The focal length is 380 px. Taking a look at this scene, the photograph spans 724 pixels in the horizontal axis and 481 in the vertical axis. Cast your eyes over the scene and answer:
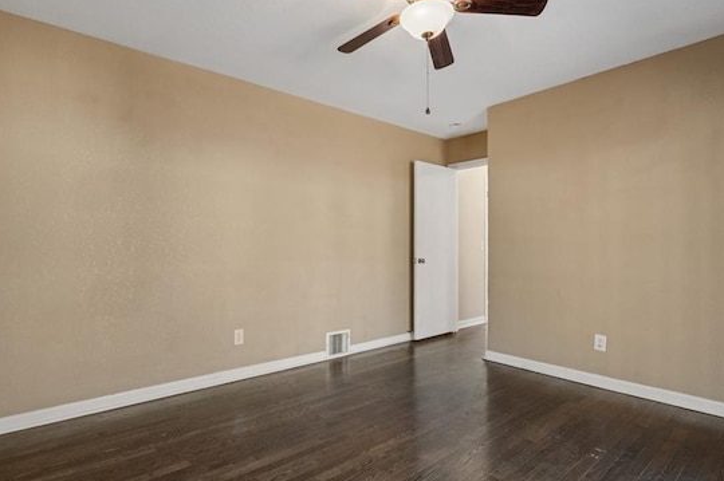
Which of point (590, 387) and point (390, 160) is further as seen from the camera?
point (390, 160)

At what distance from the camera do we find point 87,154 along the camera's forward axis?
2.55 m

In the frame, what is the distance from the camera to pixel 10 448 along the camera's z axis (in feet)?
6.71

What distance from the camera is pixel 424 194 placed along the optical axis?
4.78 meters

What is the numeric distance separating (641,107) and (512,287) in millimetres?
1790

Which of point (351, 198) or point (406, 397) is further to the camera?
point (351, 198)

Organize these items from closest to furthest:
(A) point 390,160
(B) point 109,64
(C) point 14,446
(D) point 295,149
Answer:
(C) point 14,446, (B) point 109,64, (D) point 295,149, (A) point 390,160

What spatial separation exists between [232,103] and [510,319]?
10.7 ft

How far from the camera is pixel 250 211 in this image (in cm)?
335

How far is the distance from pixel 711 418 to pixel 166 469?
3454mm

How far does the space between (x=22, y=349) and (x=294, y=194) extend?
2317 mm

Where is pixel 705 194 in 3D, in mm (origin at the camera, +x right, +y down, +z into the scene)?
(2394, -314, 2831)

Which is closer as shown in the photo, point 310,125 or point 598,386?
point 598,386

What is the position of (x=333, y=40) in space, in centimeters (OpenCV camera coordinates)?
(-21, -140, 273)

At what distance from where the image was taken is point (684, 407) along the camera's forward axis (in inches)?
112

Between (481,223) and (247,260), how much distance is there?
166 inches

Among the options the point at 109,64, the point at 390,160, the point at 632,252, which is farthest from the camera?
the point at 390,160

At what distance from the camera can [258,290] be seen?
11.1ft

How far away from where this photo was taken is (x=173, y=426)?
7.77ft

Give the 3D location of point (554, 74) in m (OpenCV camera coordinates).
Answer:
(1.59, -1.38, 3.33)

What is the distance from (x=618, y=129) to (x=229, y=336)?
11.9 feet

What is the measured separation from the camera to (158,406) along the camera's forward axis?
2660 millimetres

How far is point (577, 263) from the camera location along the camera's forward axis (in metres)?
3.44
